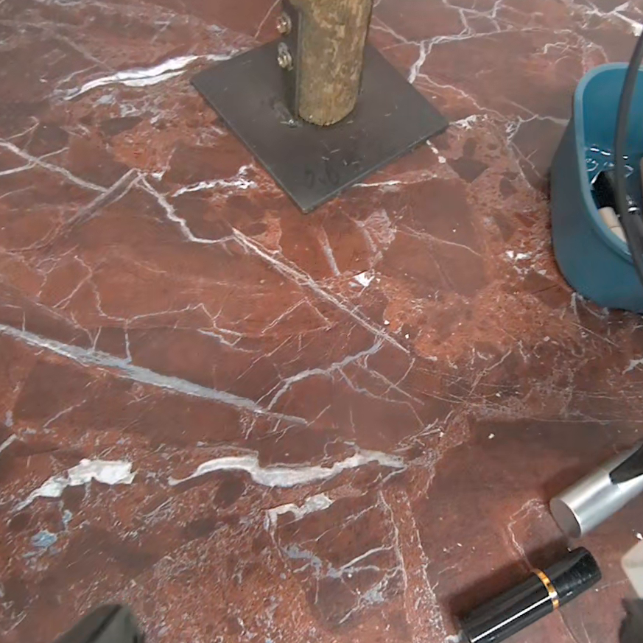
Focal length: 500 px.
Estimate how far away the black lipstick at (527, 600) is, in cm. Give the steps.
Physical span ≈ 8.1 cm
Edge pixels: (460, 642), (595, 560)
Apparent span = √((595 − 460)² + (642 − 560)²) = 158 px
Distance = focal length × physical span ÷ apparent span = 500 × 8.1 ÷ 158 = 25.6 cm
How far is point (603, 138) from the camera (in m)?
0.391
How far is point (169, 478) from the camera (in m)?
0.262
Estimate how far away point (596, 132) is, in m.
0.386
